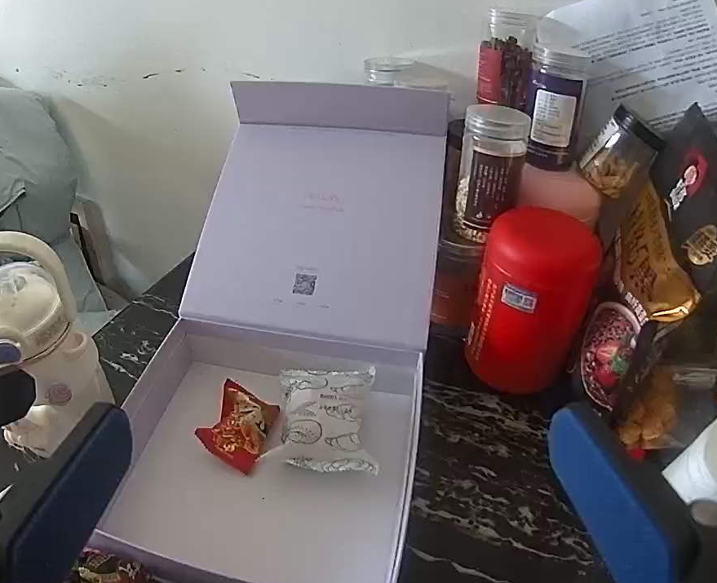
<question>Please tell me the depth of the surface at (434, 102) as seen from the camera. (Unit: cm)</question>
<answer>46.0</answer>
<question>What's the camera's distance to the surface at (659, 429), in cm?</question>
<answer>35.8</answer>
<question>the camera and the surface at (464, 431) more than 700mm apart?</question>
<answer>no</answer>
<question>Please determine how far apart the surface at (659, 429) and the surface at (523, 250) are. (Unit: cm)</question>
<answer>19.6</answer>
